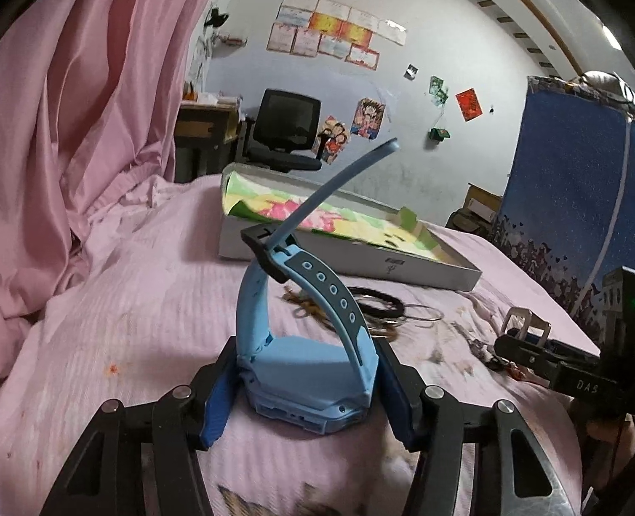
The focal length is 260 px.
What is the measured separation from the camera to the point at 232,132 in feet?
4.310

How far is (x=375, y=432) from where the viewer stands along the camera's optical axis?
0.088 metres

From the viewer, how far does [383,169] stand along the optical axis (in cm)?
228.2

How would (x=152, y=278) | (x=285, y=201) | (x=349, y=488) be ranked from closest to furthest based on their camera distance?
(x=349, y=488) → (x=152, y=278) → (x=285, y=201)

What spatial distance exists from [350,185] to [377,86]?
38.68 inches

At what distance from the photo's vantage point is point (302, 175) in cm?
215.3

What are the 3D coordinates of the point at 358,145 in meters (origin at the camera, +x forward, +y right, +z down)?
(2.135, 0.364, -1.001)

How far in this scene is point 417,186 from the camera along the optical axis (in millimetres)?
2428

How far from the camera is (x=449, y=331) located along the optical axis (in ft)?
0.609

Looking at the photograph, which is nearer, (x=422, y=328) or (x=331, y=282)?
(x=331, y=282)

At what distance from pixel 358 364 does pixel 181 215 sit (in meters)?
0.256

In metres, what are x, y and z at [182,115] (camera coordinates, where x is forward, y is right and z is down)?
(0.778, -0.503, -0.551)

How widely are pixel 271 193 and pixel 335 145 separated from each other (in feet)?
6.300

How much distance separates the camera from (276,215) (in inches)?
12.78

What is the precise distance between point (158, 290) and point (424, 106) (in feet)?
8.758

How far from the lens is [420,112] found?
2.061 meters

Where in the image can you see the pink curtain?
(72, 130)

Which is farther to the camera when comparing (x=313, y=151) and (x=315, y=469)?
(x=313, y=151)
